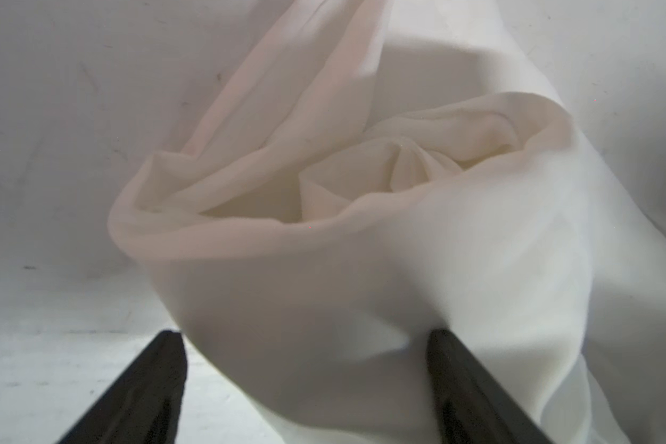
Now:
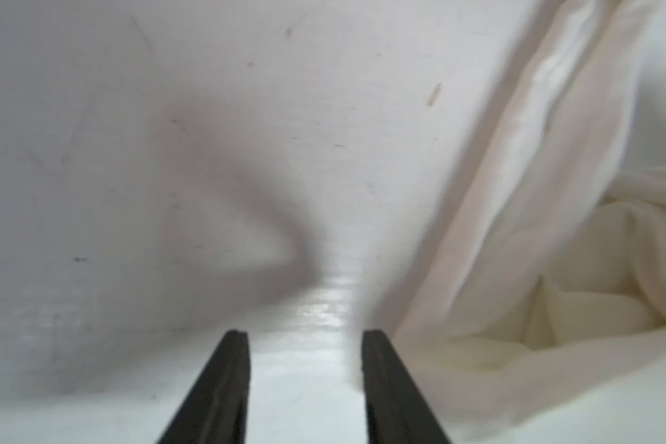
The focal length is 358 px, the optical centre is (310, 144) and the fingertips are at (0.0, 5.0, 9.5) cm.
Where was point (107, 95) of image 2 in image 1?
[58, 128]
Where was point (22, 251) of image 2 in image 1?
out of view
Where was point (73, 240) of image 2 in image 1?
[24, 251]
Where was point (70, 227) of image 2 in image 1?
[21, 239]
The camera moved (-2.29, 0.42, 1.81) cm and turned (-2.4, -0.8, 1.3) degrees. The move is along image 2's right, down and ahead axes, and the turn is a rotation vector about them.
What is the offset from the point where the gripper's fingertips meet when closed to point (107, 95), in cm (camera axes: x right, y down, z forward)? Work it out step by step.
Same point in image 1: (58, 128)
Lens distortion: small
Without the rotation = (58, 128) rotated by (2.4, 0.8, -1.3) degrees = (64, 119)
Shift in x = 64 − 107 = -43 px
Pixels from centre = 64 − 310 = -246 px
Depth = (focal length × move right − pixels from centre × move ahead) / shift = (358 × (-2.29) − (-246) × 1.81) / (-43) = (-819.82 − (-445.26)) / (-43) = -374.56 / (-43) = 8.7 cm
Right of the camera = (x − centre x) × depth / focal length = (107 − 310) × 8.7 / 358 = -4.9 cm
Down from the camera = (y − centre y) × depth / focal length = (95 − 144) × 8.7 / 358 = -1.2 cm
Offset = (right, down, depth) − fingertips = (-4.9, -1.2, 8.7) − (0.0, 5.0, 9.5) = (-4.9, -6.2, -0.8) cm
Between the fingers? no
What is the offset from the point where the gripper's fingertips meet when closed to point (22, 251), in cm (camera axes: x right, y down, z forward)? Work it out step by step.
Same point in image 1: out of view, so can't triangulate
Depth by eye ≈ 8.8 cm
Right of the camera = (x − centre x) × depth / focal length = (22 − 310) × 8.8 / 358 = -7.1 cm
Down from the camera = (y − centre y) × depth / focal length = (251 − 144) × 8.8 / 358 = 2.6 cm
Offset = (right, down, depth) − fingertips = (-7.1, 2.6, 8.8) − (0.0, 5.0, 9.5) = (-7.1, -2.4, -0.7) cm
Between the fingers? no
